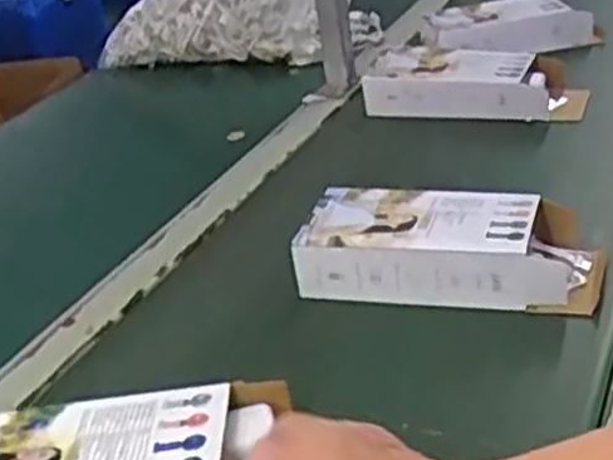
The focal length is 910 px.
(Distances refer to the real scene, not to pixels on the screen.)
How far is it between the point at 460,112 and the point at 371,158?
11.6 centimetres

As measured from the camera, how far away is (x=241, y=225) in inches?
35.69

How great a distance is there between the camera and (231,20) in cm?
127.4

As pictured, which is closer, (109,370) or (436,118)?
(109,370)

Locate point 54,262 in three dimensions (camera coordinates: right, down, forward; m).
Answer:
(-0.236, 0.031, 0.918)

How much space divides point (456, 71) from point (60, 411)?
2.037 feet

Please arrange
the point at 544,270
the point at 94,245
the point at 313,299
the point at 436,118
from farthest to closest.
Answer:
the point at 436,118
the point at 94,245
the point at 313,299
the point at 544,270

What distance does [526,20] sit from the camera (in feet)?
3.819

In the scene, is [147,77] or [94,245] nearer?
[94,245]

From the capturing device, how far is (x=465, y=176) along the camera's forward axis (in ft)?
3.390

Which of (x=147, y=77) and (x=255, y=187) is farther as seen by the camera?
(x=147, y=77)

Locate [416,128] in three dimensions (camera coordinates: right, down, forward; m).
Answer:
(0.128, -0.117, 1.053)

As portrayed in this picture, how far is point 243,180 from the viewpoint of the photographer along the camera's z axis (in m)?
0.970

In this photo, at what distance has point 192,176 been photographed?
1.006m

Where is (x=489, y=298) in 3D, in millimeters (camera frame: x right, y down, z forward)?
(143, 54, 704)

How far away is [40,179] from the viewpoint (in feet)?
3.472

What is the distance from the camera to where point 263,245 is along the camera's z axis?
2.878 ft

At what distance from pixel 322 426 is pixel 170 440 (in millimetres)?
133

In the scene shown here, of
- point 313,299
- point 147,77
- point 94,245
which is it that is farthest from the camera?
point 147,77

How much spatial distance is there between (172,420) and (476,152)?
0.569 metres

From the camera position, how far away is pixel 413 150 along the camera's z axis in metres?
1.051

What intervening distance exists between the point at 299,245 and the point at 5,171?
19.15 inches

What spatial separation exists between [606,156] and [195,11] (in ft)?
1.987
